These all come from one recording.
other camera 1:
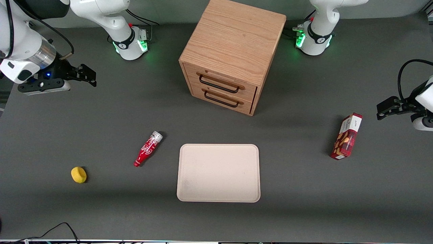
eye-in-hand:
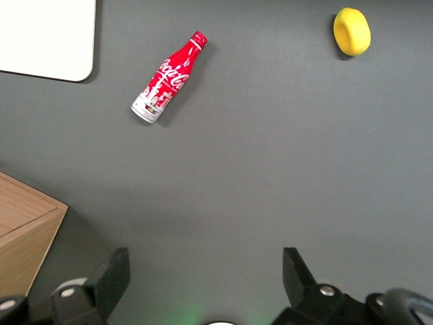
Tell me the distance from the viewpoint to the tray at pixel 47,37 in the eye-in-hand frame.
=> About 50.1 centimetres.
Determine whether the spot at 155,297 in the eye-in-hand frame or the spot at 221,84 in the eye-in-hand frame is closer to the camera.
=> The spot at 221,84 in the eye-in-hand frame.
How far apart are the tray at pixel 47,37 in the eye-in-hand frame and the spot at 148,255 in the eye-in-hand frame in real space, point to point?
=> About 49.2 centimetres.
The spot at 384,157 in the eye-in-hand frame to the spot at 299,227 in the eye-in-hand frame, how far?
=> About 23.4 centimetres.
